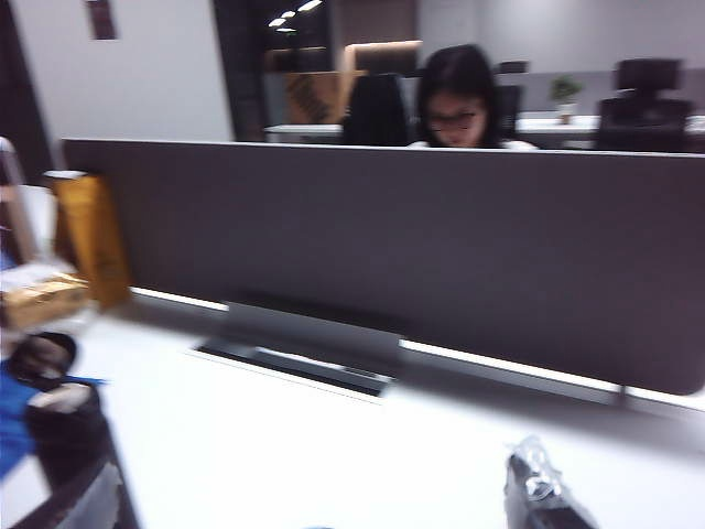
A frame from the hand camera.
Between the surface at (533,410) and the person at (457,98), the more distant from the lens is the person at (457,98).
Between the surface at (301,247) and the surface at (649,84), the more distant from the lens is the surface at (649,84).
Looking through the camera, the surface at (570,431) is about 65 centimeters away.
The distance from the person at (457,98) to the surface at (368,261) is 61 centimeters.
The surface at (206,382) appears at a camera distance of 79 centimeters.
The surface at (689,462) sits 59 centimeters from the camera.
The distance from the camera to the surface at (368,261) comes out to 81 centimeters.
